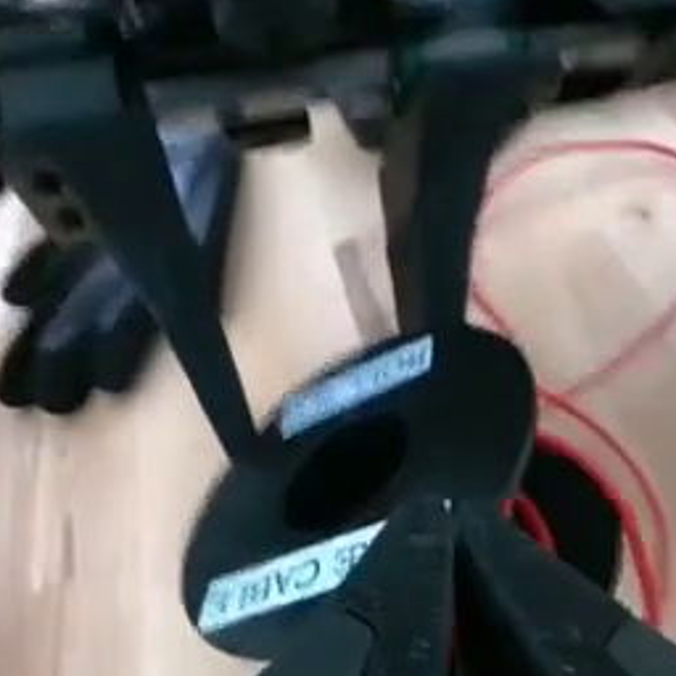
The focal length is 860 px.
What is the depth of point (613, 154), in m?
0.301
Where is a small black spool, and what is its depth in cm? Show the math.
Location: (405, 431)
Endpoints: (182, 591), (523, 364)
Size in pixels = sqrt((523 - 182)**2 + (591 - 364)**2) = 410 px
Actual size ~ 7.0 cm
Depth = focal length * actual size / size in pixels = 860 * 7.0 / 410 = 14.7 cm
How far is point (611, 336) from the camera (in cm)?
25.2
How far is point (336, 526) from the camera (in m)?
0.141
